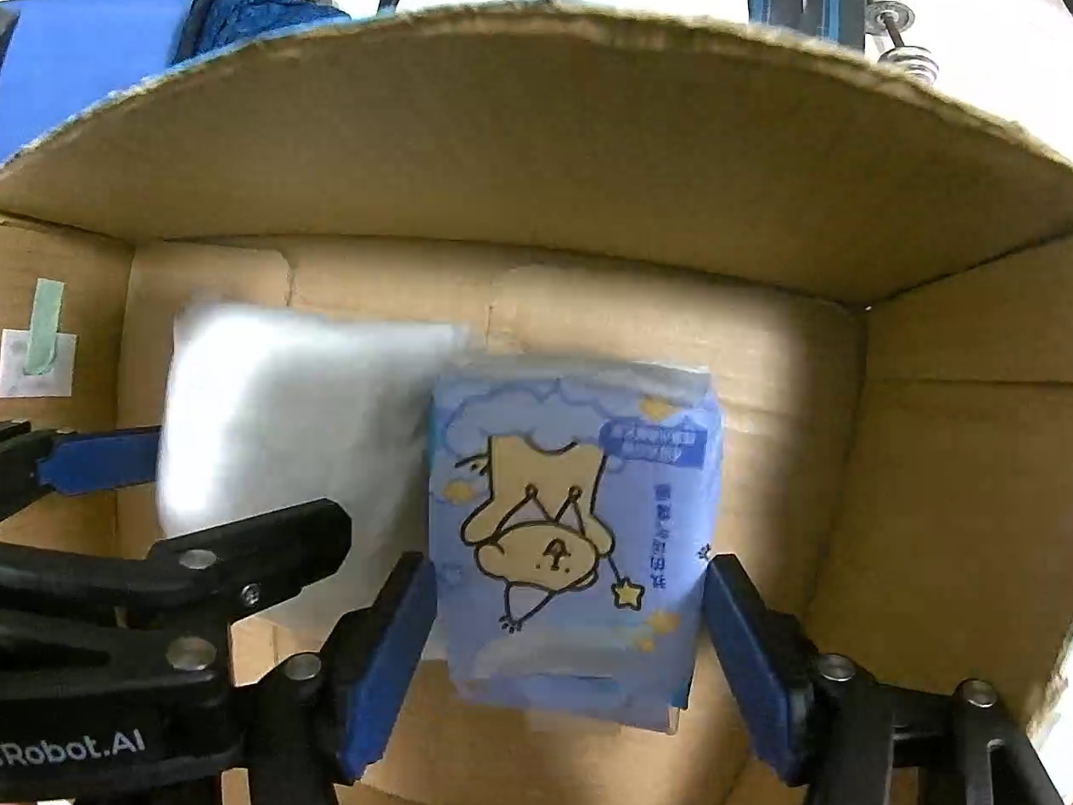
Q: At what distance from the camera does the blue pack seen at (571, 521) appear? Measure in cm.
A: 12.1
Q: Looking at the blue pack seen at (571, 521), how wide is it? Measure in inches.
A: 2.7
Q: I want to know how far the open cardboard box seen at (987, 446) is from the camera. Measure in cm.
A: 7.6
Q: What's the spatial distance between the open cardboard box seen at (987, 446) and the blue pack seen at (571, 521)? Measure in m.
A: 0.093
